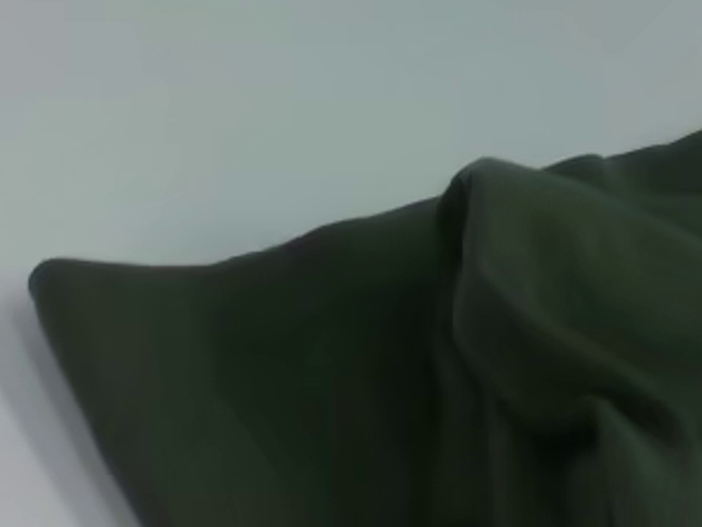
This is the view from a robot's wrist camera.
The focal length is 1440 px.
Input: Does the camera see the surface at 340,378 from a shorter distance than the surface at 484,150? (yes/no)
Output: Yes.
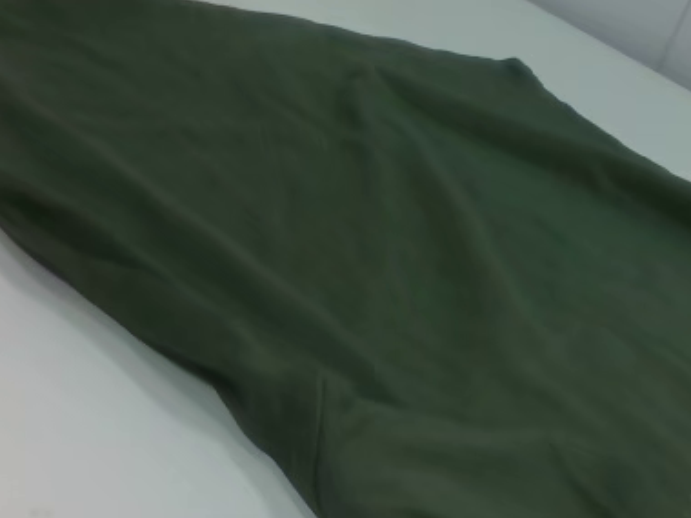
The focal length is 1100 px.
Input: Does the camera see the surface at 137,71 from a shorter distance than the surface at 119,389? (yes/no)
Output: No.
